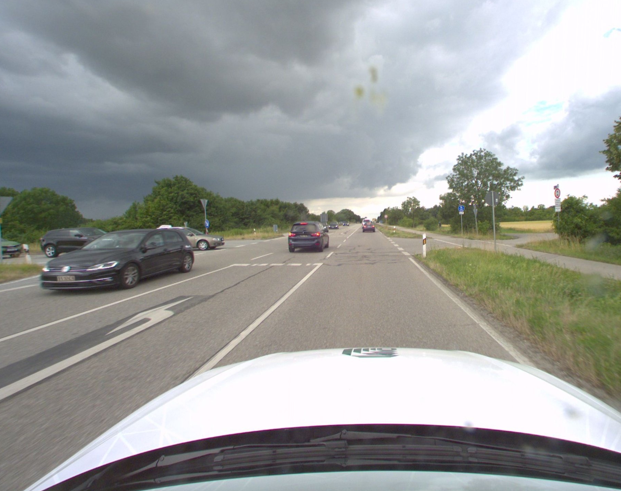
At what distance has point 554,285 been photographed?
6015mm

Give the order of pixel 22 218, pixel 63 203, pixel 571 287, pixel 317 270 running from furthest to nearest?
1. pixel 63 203
2. pixel 22 218
3. pixel 317 270
4. pixel 571 287

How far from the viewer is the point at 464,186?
30969mm

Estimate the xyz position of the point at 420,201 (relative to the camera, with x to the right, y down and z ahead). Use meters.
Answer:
(23.15, -9.17, 66.80)

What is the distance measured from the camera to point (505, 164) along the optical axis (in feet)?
97.7

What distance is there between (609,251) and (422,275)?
985cm

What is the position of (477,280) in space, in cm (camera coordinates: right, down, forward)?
(365, 78, 686)

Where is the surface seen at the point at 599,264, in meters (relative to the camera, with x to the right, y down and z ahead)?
(9.60, 0.67, 9.71)

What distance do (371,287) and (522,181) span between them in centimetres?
3042

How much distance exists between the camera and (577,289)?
544 centimetres

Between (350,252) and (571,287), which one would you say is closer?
(571,287)

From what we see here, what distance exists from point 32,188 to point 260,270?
175 ft

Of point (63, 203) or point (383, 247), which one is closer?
point (383, 247)

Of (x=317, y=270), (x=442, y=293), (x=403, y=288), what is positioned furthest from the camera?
(x=317, y=270)

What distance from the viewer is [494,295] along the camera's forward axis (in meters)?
5.65

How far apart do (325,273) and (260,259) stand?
203 inches

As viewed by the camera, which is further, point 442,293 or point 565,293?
point 442,293

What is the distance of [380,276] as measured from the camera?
930cm

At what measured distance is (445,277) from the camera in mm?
8415

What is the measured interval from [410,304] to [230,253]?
1364 centimetres

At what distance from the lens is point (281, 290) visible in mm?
7963

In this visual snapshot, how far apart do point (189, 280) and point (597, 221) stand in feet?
67.7

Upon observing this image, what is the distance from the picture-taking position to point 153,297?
7.79 meters
